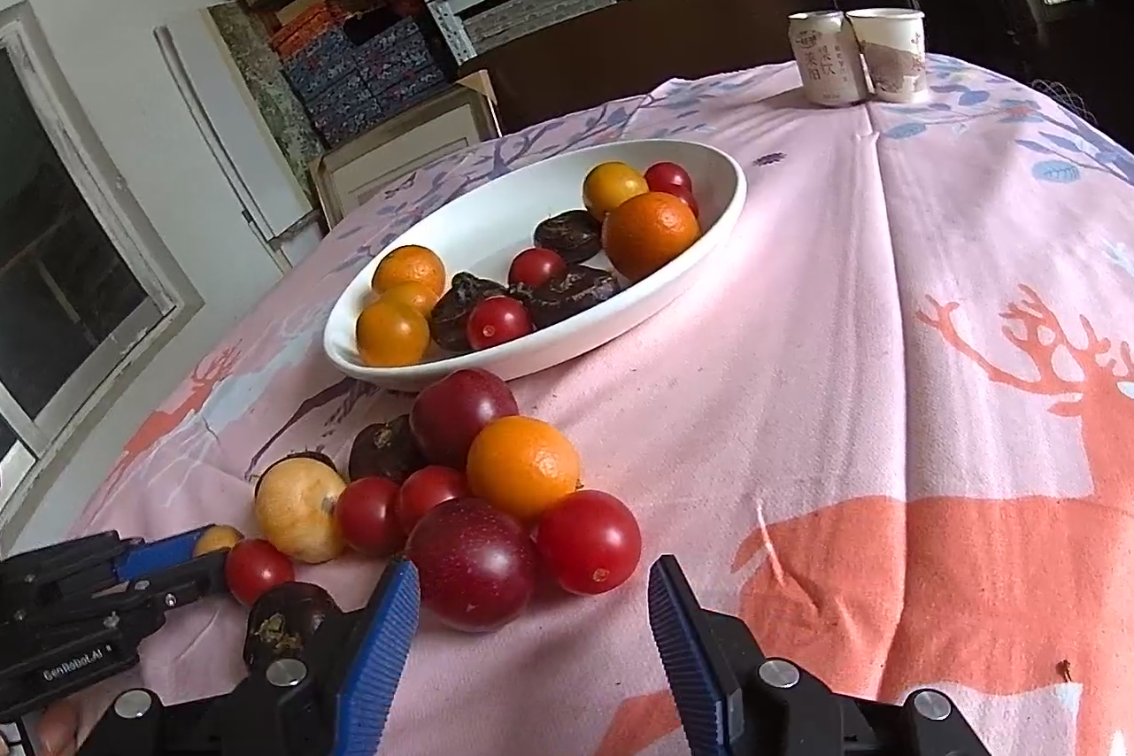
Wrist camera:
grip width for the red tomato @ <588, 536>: 2.7 cm
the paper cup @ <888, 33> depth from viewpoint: 29.2 cm
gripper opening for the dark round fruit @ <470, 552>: 3.6 cm
